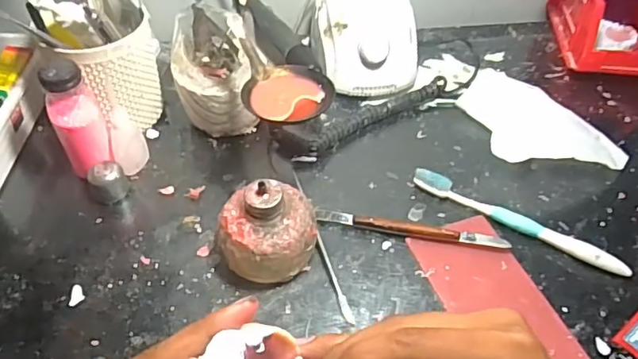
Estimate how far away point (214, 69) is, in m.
0.481
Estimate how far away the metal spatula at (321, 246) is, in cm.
45.4
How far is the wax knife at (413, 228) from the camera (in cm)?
45.7
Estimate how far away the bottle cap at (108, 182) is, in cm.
48.0
